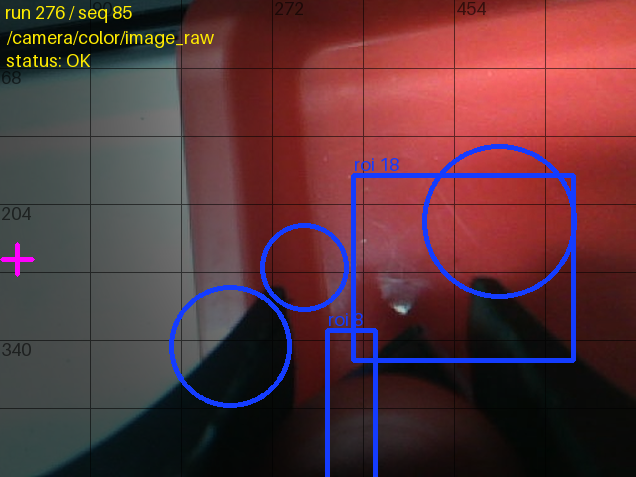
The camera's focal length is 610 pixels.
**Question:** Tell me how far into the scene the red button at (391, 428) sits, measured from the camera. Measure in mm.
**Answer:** approximately 86 mm

